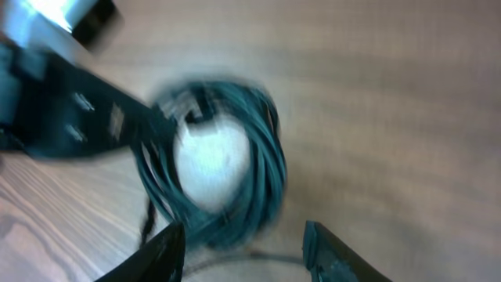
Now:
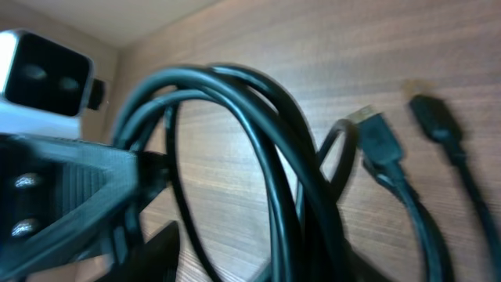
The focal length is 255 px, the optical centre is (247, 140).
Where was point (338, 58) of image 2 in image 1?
[284, 46]
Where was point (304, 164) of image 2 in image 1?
on the gripper
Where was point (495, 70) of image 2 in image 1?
[384, 81]
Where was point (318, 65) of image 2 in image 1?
[266, 47]
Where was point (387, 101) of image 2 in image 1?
[312, 87]
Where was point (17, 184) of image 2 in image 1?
moved
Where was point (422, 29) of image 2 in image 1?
[349, 40]
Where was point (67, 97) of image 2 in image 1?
moved
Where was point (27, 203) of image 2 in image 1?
moved
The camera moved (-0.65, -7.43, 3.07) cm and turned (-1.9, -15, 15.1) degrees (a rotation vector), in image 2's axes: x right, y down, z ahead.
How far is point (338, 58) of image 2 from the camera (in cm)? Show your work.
Match in image 1: (284, 46)
Lens distortion: small
Corrected for the turn = (284, 46) rotated by (1.9, 15, -15.1) degrees = (327, 14)
Parallax in y = 14 - 58 = -44 px
Pixels from centre = 14 - 140 = -126 px
Depth = (focal length * move down - pixels from centre * move ahead) / parallax = (255 * (-7.43) - (-126) * 3.07) / (-44) = (-1894.65 - (-386.82)) / (-44) = -1507.83 / (-44) = 34.3 cm
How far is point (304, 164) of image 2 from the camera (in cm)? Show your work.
Match in image 1: it moves with the camera, so can't triangulate
Estimated depth ≈ 7.0 cm
